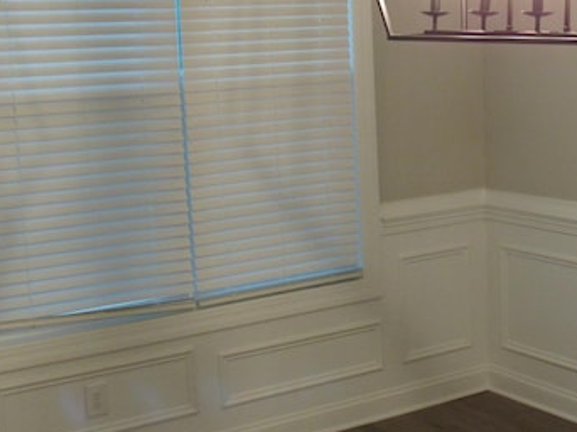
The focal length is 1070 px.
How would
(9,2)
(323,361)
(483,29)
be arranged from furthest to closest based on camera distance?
1. (323,361)
2. (9,2)
3. (483,29)

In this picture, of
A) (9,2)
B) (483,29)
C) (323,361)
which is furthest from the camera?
(323,361)

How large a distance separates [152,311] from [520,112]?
1.71 m

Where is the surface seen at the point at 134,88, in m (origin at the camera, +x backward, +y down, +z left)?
(-3.78, -0.44, 0.53)

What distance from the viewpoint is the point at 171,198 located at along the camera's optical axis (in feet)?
12.8

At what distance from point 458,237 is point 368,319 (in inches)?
21.6

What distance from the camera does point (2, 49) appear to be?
356cm

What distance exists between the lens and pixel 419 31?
4355 mm

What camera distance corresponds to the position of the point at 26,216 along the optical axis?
12.0ft

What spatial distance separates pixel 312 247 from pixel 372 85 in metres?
0.69

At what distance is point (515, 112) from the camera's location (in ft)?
14.5

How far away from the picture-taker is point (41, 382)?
378 cm

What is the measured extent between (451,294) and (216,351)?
3.66 ft

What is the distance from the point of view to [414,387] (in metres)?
4.58

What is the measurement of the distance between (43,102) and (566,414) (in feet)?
7.91

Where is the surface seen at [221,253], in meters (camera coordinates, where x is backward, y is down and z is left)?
(-4.05, 0.14, 0.25)

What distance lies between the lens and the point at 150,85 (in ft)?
12.5

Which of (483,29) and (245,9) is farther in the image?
(245,9)

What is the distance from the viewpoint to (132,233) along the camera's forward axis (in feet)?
12.6

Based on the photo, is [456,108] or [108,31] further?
[456,108]

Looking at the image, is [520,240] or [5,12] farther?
[520,240]

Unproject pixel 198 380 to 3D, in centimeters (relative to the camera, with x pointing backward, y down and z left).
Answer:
(-407, 61, 33)

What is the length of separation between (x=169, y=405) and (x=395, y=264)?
1.09 m
